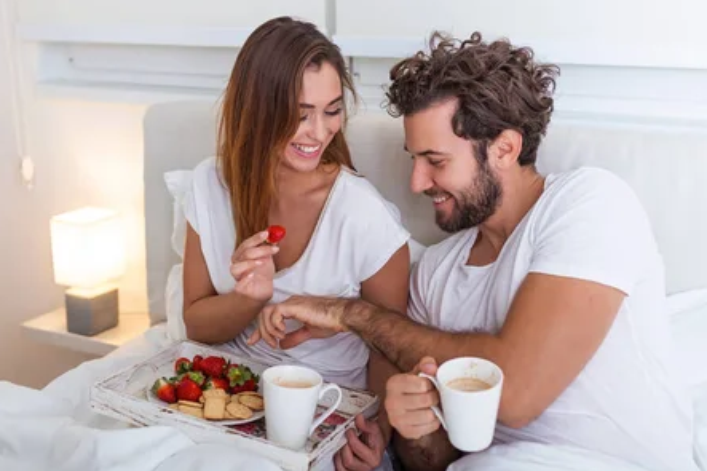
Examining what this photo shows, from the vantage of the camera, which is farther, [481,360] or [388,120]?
[388,120]

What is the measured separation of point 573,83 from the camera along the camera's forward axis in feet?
6.71

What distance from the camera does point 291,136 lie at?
1780mm

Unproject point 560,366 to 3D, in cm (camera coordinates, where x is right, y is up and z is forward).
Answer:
(31, -20, 150)

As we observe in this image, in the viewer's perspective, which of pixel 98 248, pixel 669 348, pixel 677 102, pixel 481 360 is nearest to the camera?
pixel 481 360

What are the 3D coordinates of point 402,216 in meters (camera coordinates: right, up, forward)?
(0.10, 0.04, 2.05)

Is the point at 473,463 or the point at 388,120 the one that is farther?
the point at 388,120

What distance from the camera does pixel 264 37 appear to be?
1791 mm

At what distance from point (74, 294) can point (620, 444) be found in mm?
1539

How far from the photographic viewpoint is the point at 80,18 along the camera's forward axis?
2596 mm

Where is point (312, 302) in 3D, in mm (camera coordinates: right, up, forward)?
(-73, -117, 1724)

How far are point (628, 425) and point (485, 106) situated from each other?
0.56m

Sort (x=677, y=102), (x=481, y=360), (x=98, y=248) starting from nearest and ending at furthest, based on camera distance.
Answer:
1. (x=481, y=360)
2. (x=677, y=102)
3. (x=98, y=248)

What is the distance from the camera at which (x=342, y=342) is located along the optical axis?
1.92 metres

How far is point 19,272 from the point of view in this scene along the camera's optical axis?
2923 millimetres

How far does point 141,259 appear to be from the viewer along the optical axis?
2.73m

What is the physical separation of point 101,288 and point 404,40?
106 cm

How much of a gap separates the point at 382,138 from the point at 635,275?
2.20ft

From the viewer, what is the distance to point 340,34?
2.21 m

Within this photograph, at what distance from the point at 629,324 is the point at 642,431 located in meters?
0.17

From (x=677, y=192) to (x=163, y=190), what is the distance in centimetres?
114

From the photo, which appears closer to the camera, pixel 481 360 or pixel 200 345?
pixel 481 360

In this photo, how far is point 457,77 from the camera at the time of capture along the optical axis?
5.37ft
